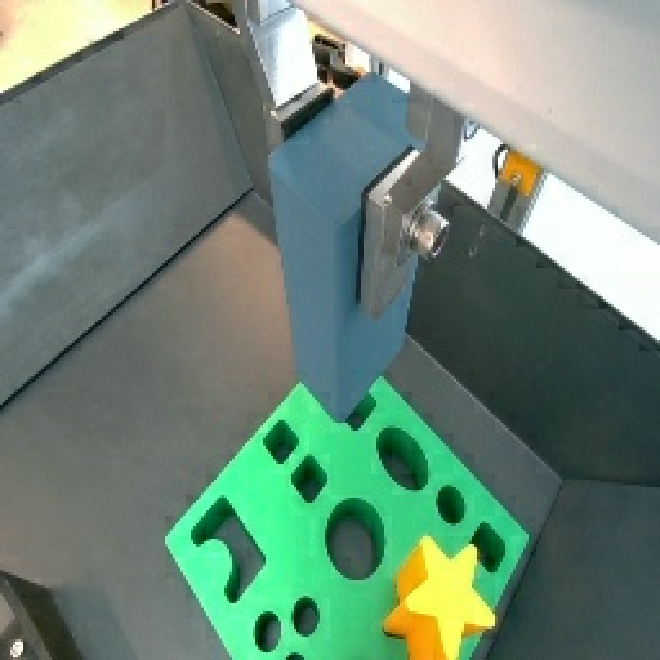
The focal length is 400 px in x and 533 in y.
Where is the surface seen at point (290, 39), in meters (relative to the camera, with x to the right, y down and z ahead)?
(-0.010, -0.067, 0.122)

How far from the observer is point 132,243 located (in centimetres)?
51.5

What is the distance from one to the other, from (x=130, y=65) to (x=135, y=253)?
0.180m

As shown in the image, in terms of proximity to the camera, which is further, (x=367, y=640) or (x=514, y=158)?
(x=514, y=158)

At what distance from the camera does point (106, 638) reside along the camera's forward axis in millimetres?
359

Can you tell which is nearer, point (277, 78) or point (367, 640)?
point (277, 78)

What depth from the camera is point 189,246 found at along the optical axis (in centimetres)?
55.5

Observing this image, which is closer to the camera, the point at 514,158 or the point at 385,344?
the point at 385,344

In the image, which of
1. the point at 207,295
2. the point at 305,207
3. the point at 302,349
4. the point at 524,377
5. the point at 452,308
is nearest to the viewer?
the point at 305,207

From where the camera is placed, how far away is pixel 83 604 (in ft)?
1.214

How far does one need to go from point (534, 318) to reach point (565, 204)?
302 mm

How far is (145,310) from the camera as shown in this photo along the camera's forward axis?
0.509 meters

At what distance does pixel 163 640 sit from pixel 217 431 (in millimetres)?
154

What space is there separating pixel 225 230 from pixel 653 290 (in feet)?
1.929

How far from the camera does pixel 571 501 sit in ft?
1.329

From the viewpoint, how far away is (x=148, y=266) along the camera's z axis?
20.70 inches

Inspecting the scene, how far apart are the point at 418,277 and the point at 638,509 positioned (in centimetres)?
26.3

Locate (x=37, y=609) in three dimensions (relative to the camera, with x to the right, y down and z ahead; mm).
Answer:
(-237, 175, 332)

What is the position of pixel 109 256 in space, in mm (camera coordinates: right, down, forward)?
(-267, -69, 502)

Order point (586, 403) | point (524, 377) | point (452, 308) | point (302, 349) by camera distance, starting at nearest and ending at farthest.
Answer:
point (302, 349) → point (586, 403) → point (524, 377) → point (452, 308)

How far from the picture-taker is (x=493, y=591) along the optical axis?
1.105ft

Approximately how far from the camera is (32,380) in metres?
0.465

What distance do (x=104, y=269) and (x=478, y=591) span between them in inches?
19.24
